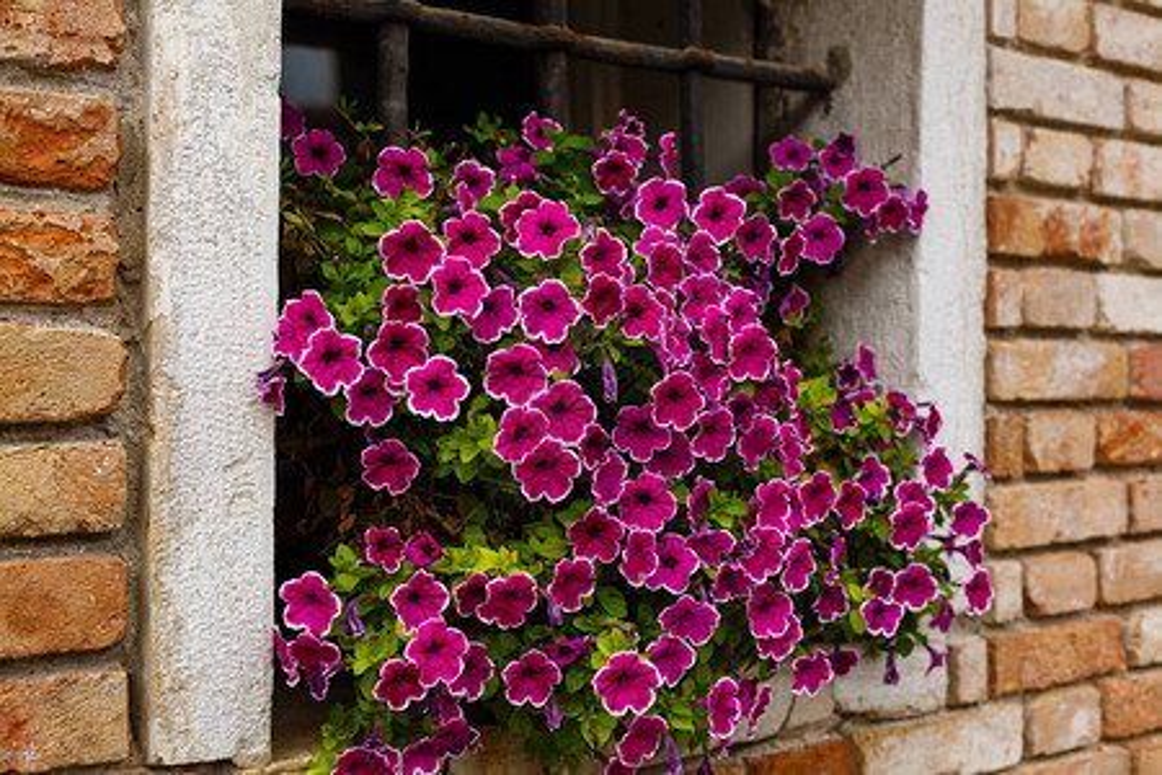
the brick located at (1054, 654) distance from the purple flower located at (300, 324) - 0.86 metres
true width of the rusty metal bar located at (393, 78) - 0.02 metres
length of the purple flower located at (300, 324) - 0.05 metres
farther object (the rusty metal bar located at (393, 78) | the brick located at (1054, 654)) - the brick
